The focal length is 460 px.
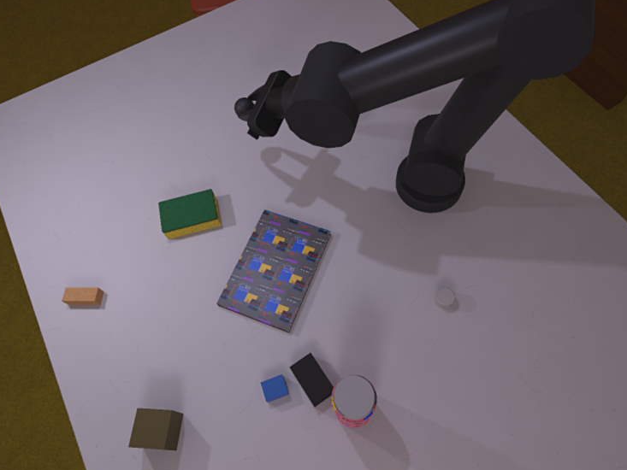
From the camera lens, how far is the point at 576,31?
0.501 m

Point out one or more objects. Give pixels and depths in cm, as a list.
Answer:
- block (275, 388): 76.1 cm
- cube (156, 429): 71.1 cm
- box (312, 379): 75.8 cm
- sponge (189, 214): 90.7 cm

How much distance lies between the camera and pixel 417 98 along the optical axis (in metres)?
1.040

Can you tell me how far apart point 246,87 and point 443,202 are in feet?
1.788

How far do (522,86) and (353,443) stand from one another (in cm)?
59.1

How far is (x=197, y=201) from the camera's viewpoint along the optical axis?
0.919 meters

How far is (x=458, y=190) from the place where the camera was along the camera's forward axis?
0.886m

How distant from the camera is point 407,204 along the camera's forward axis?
91.2 centimetres

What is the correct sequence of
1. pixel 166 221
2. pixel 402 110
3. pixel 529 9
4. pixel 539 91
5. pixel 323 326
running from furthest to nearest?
pixel 539 91 → pixel 402 110 → pixel 166 221 → pixel 323 326 → pixel 529 9

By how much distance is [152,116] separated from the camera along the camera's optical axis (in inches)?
42.15

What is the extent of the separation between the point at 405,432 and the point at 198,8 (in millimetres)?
1562

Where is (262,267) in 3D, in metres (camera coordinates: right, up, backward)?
(-0.097, -0.061, -0.866)

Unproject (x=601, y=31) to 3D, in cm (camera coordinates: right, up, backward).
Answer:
(110.7, 78.3, -173.5)

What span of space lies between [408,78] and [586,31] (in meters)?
0.202

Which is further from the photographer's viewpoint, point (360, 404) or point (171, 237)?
point (171, 237)

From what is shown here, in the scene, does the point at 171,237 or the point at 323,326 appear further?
the point at 171,237

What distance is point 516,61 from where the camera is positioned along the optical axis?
55.7cm

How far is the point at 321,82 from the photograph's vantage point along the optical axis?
62.0 centimetres
